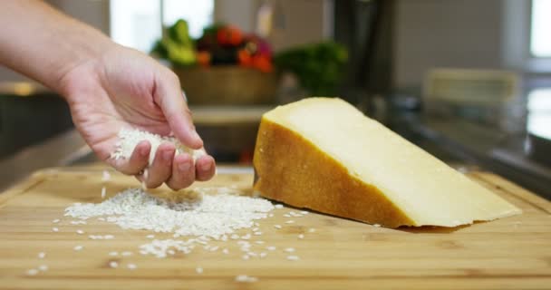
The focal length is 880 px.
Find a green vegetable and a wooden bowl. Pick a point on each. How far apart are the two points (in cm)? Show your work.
Green vegetable: pixel (315, 66), depth ≈ 218.4 cm
Wooden bowl: pixel (227, 85), depth ≈ 217.8 cm
Difference in the image plane ≈ 22.2 cm
Depth difference = 218.4 - 217.8 = 0.6 cm
Distance = √(difference in the image plane² + depth difference²) = √(22.2² + 0.6²) = 22.2 cm
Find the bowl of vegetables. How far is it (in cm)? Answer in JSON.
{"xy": [220, 65], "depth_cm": 218.6}
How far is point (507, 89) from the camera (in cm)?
174.8
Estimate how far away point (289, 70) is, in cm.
226.4
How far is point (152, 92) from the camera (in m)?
1.313
